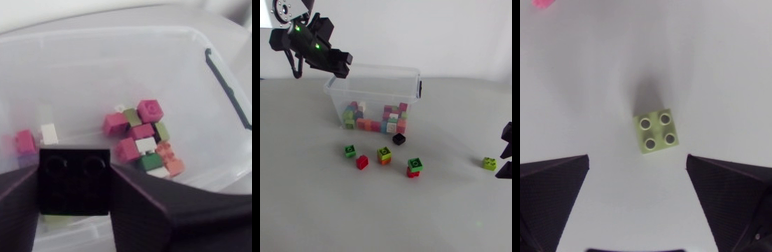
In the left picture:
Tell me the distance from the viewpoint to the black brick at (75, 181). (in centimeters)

About 9.6 centimeters

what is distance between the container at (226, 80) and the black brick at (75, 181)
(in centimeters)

About 24.1 centimeters

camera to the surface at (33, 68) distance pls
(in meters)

About 0.219 meters

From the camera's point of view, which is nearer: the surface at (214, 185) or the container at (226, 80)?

The surface at (214, 185)

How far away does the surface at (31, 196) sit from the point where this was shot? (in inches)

About 3.1 inches

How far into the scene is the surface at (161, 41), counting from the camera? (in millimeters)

About 272 millimeters

